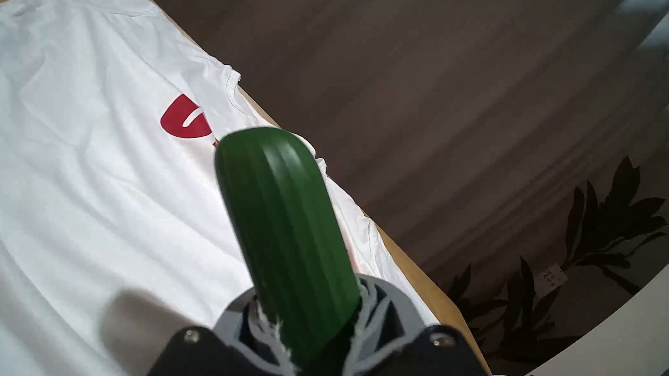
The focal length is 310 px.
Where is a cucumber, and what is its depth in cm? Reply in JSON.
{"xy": [289, 226], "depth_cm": 8.2}
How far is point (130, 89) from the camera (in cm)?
21.7
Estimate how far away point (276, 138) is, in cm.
8.5
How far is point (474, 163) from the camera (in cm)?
116.4
